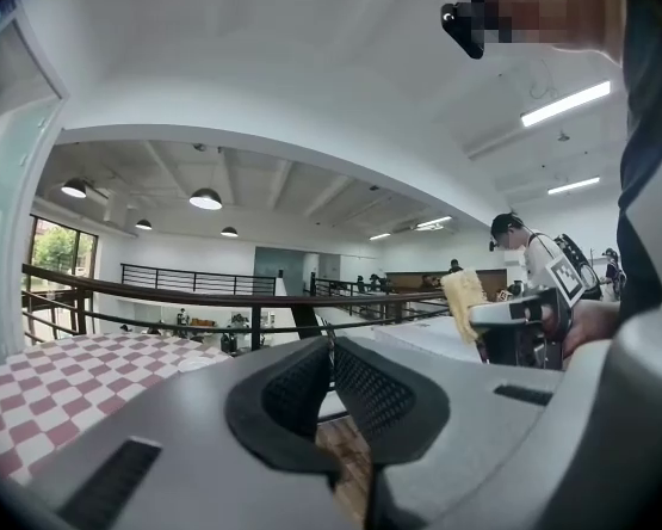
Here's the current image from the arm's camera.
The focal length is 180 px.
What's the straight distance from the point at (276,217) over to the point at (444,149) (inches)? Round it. 213 inches
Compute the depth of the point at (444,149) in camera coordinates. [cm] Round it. 209 centimetres
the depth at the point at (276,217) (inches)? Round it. 240 inches
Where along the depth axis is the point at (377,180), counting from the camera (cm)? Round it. 164 centimetres
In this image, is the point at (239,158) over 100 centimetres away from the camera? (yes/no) yes
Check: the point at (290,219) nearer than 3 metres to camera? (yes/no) no
